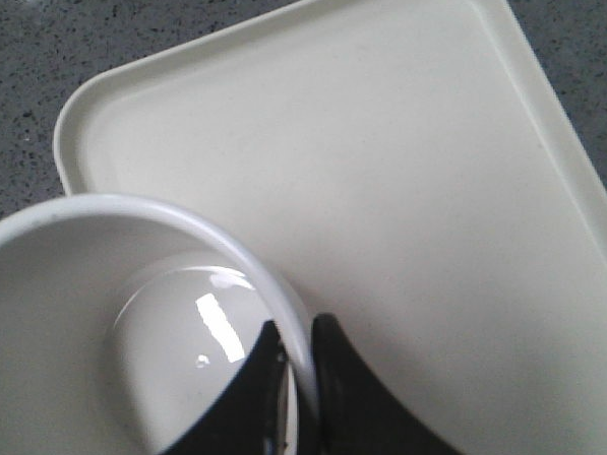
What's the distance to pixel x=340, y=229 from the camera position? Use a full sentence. Judging by eye, pixel x=340, y=229 is 0.230m from the camera.
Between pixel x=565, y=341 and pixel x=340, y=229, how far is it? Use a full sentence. The distance from pixel x=340, y=229 to pixel x=565, y=341 is 0.110m.
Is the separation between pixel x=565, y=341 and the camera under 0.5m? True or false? True
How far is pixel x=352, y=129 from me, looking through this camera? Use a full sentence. The camera is separated from pixel x=352, y=129 by 0.238m.
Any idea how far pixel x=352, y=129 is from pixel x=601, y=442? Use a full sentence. Pixel x=601, y=442 lies at a distance from pixel x=352, y=129 of about 0.174m.
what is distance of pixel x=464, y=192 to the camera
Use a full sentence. Pixel x=464, y=192 has a depth from the camera of 0.234m.
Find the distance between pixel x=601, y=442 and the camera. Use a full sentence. The photo places pixel x=601, y=442 at a depth of 0.218m.
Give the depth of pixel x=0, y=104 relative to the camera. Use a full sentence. Pixel x=0, y=104 sits 0.236m from the camera.
